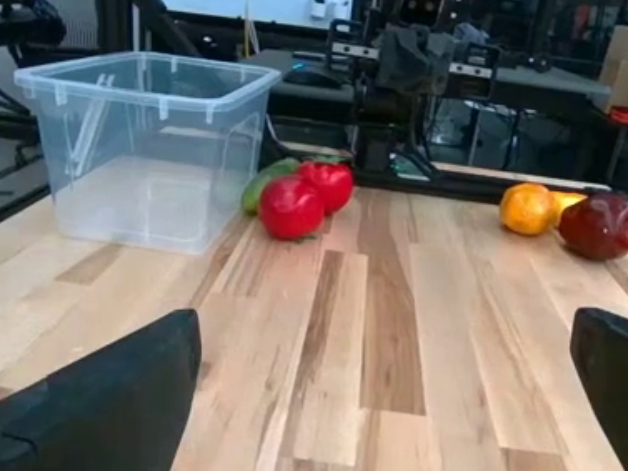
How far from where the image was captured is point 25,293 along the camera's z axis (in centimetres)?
42.8

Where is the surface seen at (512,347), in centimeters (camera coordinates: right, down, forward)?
(16.0, 9.0, 42.5)

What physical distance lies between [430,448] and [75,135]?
1.219ft

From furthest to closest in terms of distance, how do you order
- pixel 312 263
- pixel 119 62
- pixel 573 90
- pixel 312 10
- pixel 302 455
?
1. pixel 312 10
2. pixel 573 90
3. pixel 119 62
4. pixel 312 263
5. pixel 302 455

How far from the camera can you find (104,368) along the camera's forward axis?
79 millimetres

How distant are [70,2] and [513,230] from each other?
11.004 ft

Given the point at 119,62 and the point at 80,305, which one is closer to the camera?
the point at 80,305

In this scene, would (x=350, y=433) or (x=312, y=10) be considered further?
(x=312, y=10)

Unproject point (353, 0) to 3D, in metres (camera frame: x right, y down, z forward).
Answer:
(0.241, -1.382, 3.168)

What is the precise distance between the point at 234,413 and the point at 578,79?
3.536 feet

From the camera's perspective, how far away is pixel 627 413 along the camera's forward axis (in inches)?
3.39

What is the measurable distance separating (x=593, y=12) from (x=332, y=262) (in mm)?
3608

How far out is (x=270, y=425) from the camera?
324 mm

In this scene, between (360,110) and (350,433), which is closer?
(350,433)

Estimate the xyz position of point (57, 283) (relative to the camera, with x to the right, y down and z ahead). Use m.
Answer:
(-0.207, 0.039, 0.448)

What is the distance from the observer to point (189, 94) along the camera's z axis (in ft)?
2.18

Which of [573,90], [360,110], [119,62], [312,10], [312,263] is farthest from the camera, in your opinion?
[312,10]

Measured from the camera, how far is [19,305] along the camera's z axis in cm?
41.3

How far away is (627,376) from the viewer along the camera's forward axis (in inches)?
3.39

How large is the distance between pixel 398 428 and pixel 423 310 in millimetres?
151

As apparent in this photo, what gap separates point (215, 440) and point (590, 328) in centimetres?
25.8

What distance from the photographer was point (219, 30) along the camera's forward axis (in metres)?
3.26

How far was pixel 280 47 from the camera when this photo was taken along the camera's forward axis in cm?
331.3
